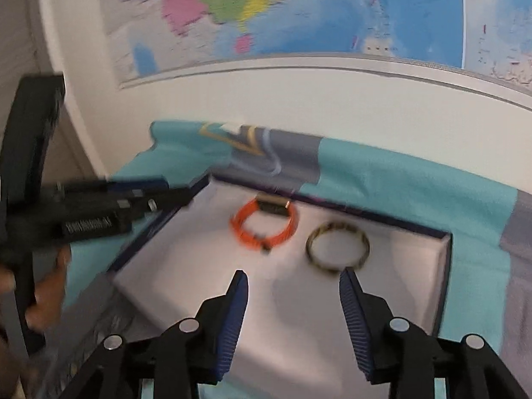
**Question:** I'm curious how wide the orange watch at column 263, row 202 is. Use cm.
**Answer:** Close to 6.6 cm.

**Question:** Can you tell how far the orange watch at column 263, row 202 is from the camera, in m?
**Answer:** Somewhere near 0.286 m.

